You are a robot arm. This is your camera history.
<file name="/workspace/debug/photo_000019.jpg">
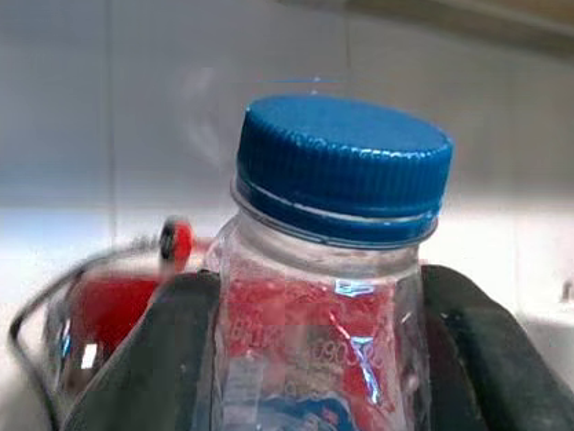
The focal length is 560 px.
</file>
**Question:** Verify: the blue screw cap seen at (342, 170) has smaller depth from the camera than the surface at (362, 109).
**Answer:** Yes

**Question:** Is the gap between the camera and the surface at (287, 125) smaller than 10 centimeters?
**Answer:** Yes

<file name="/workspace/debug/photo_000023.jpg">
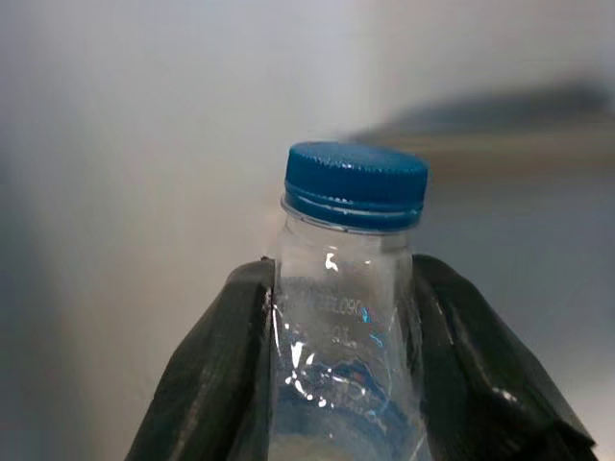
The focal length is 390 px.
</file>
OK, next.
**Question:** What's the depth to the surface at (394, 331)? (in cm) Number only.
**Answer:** 8.1

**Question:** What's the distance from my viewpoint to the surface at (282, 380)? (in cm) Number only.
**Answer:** 7.9

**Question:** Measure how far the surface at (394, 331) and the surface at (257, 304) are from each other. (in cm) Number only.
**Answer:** 2.9

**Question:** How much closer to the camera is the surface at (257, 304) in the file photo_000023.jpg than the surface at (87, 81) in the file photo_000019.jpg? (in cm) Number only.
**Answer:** 36.5

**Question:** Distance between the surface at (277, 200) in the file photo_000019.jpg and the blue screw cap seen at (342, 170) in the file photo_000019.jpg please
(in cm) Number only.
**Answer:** 1.0

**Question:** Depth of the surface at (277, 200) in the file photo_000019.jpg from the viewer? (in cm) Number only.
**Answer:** 7.2

